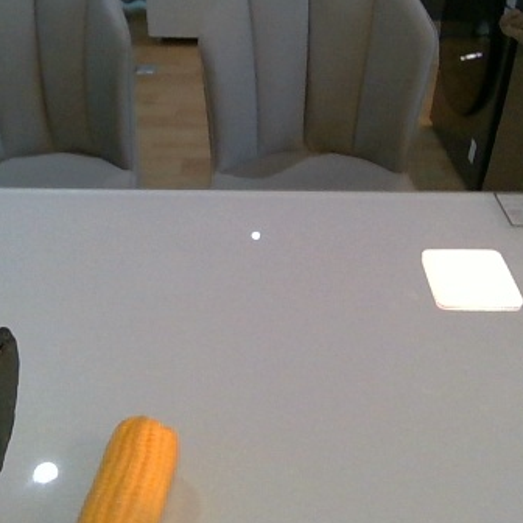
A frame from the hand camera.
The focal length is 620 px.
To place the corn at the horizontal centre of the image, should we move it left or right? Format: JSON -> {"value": "right"}
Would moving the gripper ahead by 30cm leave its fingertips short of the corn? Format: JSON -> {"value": false}
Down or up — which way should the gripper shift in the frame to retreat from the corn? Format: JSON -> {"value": "up"}
